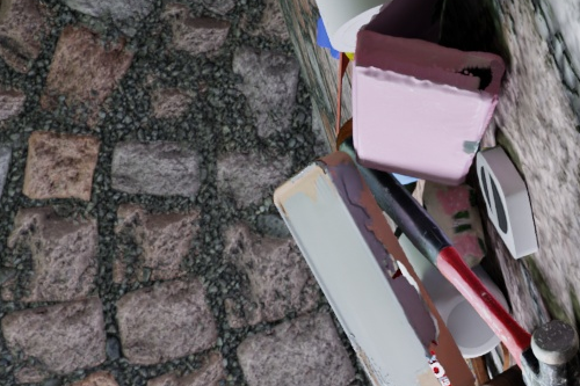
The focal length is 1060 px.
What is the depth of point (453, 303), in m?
0.947
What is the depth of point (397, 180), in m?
1.117
